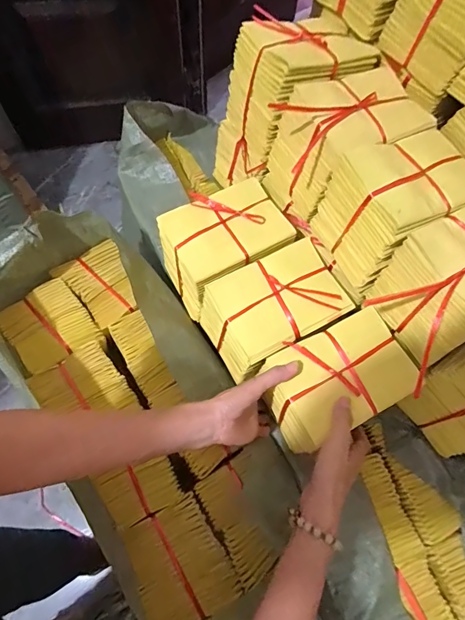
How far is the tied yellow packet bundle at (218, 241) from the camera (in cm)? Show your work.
Edges: (170, 279), (271, 200)
Real span ≈ 19.7 cm
Span in pixels = √((271 - 170)² + (279 - 200)²) = 128 px
Focal length ≈ 390 px
Distance from the camera = focal length · real span / span in pixels = 390 · 19.7 / 128 = 60.0 cm
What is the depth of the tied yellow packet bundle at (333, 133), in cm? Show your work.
Edges: (263, 184), (399, 81)
Real span ≈ 24.1 cm
Span in pixels = √((399 - 263)² + (184 - 81)²) = 171 px
Distance from the camera = focal length · real span / span in pixels = 390 · 24.1 / 171 = 55.0 cm
